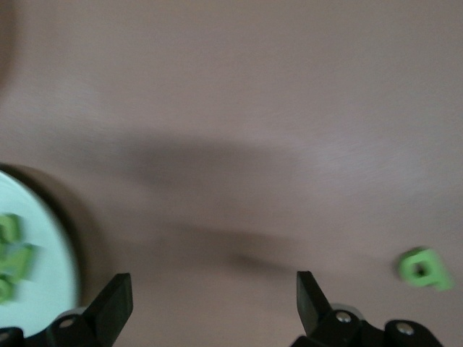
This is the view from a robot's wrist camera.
### Which side border of the image, left or right, has more space between it and the green p-shaped letter? Answer in JSON.
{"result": "left"}

### Suppose you stand behind the camera facing the same way. Which shoulder, right or left, is the mint green plate at (39, 272) closer to? Answer in JSON.
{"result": "left"}

### Swiping the green p-shaped letter toward the gripper: right or left, from the camera's view? Answer in JSON.
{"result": "left"}

